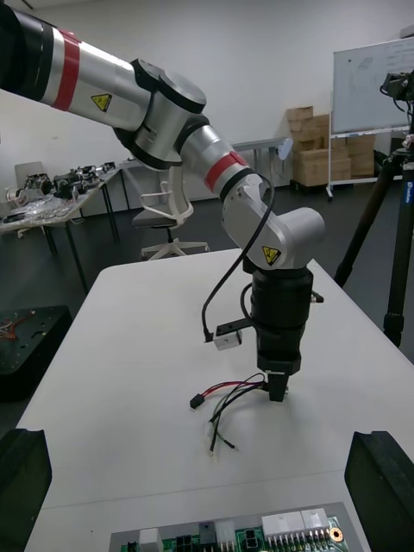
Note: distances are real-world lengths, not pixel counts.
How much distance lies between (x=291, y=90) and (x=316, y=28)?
737 mm

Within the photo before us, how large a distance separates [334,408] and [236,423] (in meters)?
0.157

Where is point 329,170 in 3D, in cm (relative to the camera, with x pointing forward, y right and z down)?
(429.1, 161.2, -135.6)

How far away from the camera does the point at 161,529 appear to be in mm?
271

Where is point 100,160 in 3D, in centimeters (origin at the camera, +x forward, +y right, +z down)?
(461.2, -138.9, -158.6)

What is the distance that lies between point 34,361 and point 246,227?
1727 millimetres

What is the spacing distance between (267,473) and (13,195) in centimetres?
291.7

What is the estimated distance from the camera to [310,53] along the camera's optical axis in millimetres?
4272

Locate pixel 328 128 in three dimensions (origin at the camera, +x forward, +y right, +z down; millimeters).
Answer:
(4325, 1617, -1903)

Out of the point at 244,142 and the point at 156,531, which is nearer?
the point at 156,531

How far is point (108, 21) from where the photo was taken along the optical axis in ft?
13.328

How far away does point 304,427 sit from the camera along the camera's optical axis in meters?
0.514

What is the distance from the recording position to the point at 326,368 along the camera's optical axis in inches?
24.52

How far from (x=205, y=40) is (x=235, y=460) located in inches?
192.12

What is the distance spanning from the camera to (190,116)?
0.496m

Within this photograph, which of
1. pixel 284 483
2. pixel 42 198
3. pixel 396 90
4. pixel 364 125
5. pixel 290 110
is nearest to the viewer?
pixel 284 483

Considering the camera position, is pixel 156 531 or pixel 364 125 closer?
pixel 156 531

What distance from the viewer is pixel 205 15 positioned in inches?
159.94

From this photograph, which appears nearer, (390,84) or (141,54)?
(390,84)

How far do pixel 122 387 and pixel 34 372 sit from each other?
137.4 cm

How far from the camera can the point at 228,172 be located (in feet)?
1.570

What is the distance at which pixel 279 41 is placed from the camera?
420.9 cm

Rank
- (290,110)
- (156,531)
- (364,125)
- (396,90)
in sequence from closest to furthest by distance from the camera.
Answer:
1. (156,531)
2. (396,90)
3. (364,125)
4. (290,110)
